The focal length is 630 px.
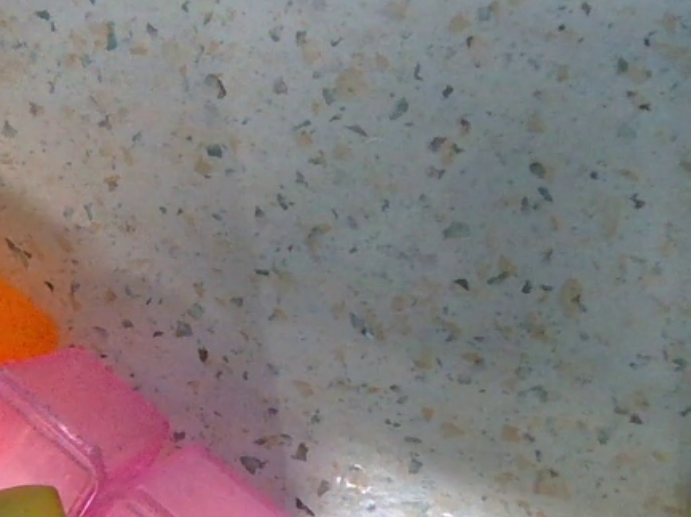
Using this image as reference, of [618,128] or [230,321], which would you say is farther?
[230,321]

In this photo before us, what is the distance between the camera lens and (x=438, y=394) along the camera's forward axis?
9.9 cm

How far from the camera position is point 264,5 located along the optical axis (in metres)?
0.102

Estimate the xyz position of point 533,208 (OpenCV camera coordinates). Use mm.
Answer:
(28, -7, 92)

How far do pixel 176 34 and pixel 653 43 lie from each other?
7.4 cm

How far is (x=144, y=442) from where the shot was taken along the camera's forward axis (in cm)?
10.5

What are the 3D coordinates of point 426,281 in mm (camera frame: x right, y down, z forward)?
(13, 4, 98)

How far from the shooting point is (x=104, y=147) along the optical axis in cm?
11.3

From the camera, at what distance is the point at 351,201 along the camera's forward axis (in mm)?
100

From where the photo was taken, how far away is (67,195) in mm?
116

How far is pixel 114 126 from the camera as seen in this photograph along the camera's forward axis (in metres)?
0.112

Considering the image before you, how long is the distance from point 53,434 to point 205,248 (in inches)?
1.48

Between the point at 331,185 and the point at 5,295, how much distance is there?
65 millimetres

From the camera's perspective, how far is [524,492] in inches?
3.79

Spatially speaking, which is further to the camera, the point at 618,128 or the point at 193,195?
the point at 193,195

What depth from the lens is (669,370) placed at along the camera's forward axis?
89 millimetres

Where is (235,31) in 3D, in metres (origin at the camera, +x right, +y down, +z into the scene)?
(-0.018, -0.037, 0.104)

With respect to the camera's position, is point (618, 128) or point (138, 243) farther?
point (138, 243)

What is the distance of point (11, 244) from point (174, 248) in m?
0.035

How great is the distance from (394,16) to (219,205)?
1.63 inches
